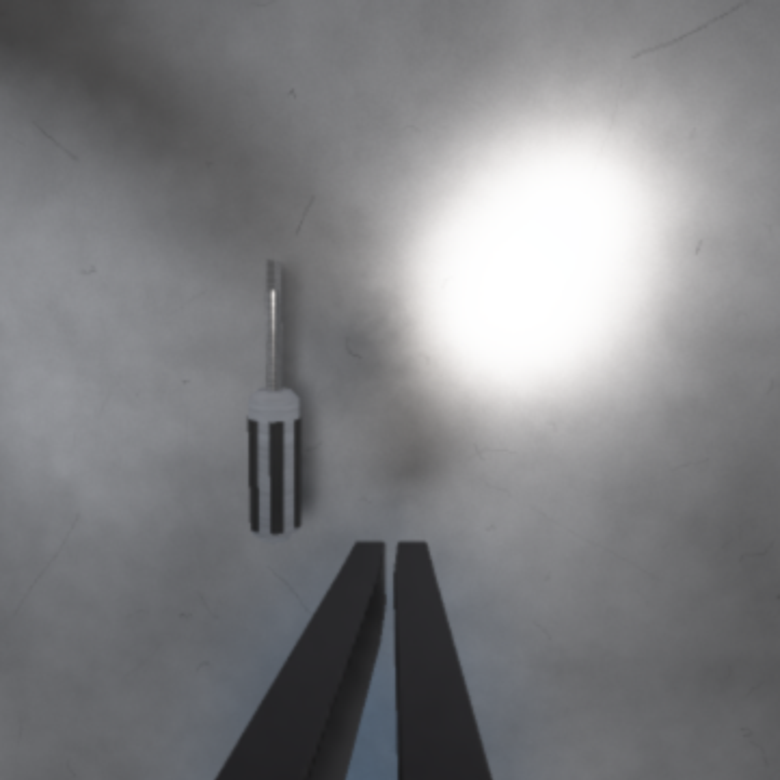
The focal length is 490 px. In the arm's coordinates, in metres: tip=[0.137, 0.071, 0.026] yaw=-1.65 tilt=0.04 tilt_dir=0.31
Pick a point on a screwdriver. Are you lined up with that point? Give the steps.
Screwdriver: pixel (273, 435)
Going straight down, the gripper lands at: (402, 508)
Gap right in the picture ≈ -0.044 m
Gap up in the picture ≈ 0.034 m
Picture right, in the arm's axes = (cos(yaw), sin(yaw)) = (cos(-1.65), sin(-1.65)) = (-0.079, -0.997)
Picture up, in the arm's axes = (-sin(yaw), cos(yaw)) = (0.997, -0.079)
Move = gap right · picture right + gap up · picture up = -0.044 · (-0.079, -0.997) + 0.034 · (0.997, -0.079) = (0.037, 0.041) m
Goal = tip + move = (0.137, 0.071) + (0.037, 0.041) = (0.174, 0.112) m
Length of the move = √(0.037² + 0.041²) = 0.055 m
Lined up (within 0.02 m)? 0.055 ≥ 0.02, so no
